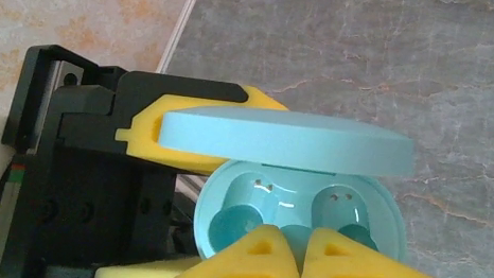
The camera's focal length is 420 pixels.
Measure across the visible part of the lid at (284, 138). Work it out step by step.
Real span ≈ 5.5 cm
Opposite edges: (162, 124), (412, 154)
Span in the image = sqrt((412 - 162)^2 + (154 - 124)^2) = 252 px
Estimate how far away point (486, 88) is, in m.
0.35
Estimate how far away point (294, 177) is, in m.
0.11
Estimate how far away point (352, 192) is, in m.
0.11
